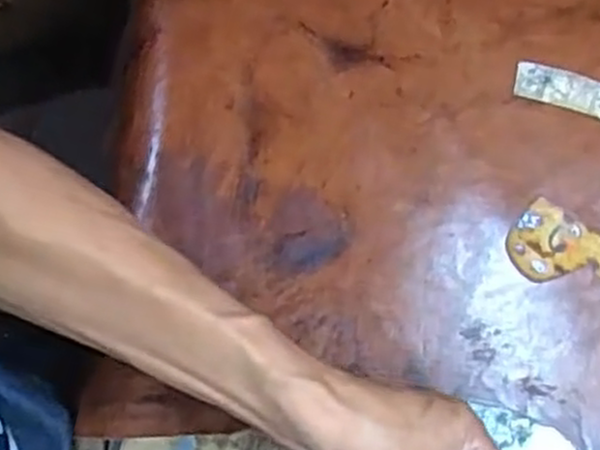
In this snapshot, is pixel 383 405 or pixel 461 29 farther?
pixel 461 29

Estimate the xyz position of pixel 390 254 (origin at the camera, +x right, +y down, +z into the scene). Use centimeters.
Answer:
(5.7, 1.8, 47.0)

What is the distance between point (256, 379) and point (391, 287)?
136 millimetres

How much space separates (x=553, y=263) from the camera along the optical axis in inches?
18.07

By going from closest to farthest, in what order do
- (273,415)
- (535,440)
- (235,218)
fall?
(273,415)
(535,440)
(235,218)

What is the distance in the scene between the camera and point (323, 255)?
0.474 meters

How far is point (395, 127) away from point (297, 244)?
0.339 feet

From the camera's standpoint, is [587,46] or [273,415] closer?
[273,415]

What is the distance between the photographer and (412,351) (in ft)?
1.492

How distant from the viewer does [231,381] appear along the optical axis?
363 mm

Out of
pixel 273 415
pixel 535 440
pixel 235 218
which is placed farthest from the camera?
pixel 235 218

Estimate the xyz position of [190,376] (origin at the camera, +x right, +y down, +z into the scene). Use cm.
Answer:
(-5.1, 7.2, 36.9)

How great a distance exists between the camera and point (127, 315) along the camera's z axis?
363 millimetres

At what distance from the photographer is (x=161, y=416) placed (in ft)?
1.478

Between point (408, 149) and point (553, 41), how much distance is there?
130 mm

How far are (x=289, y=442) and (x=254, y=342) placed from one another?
53mm

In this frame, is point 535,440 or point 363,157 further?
point 363,157

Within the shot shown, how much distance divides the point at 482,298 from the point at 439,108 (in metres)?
0.131

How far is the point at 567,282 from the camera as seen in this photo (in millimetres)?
455

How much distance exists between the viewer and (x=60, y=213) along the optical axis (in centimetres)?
35.6

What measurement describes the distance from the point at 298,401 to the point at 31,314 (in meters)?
0.133

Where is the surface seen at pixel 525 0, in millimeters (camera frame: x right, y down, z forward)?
(160, -160, 521)

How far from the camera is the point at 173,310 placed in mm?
359
